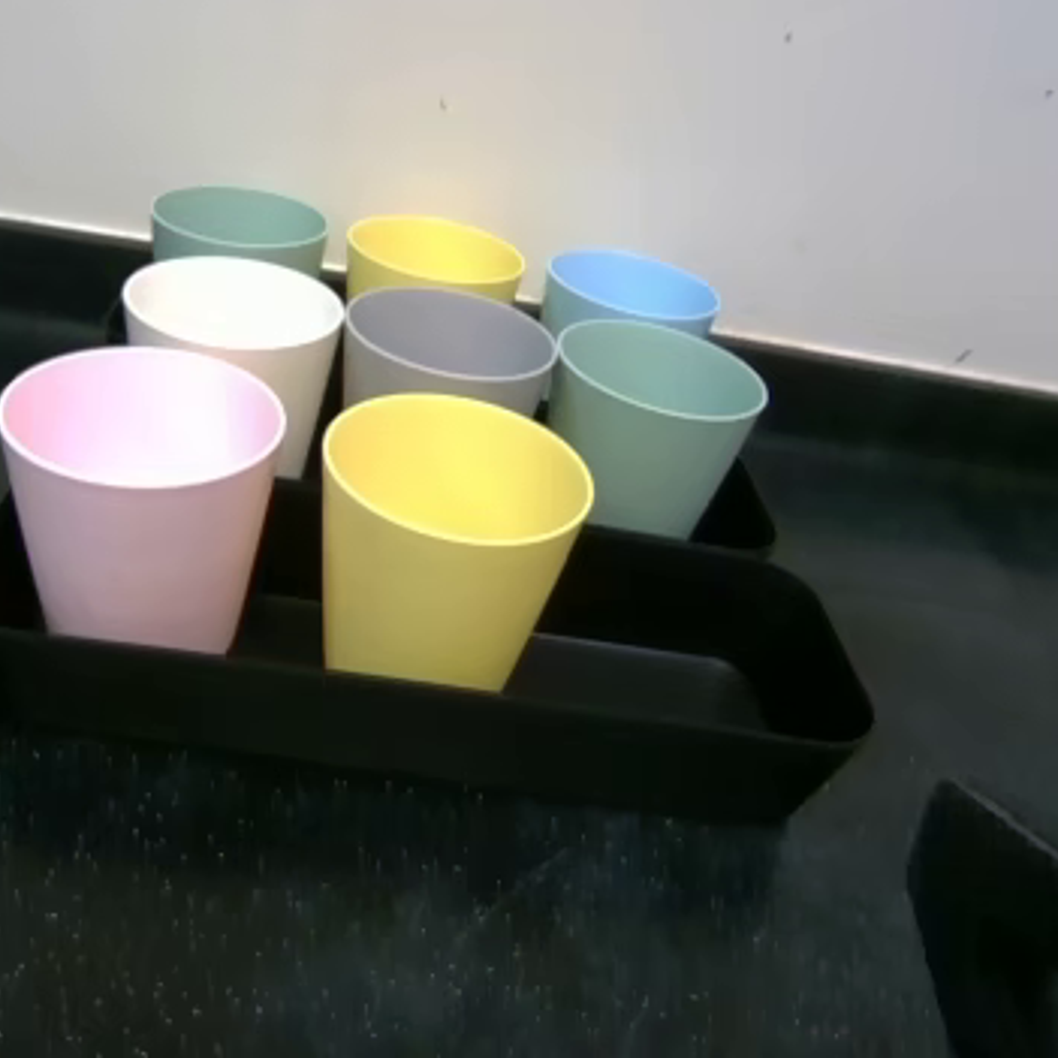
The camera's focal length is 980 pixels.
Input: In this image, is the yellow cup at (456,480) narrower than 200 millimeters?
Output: yes
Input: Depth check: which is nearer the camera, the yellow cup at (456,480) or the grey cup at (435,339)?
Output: the yellow cup
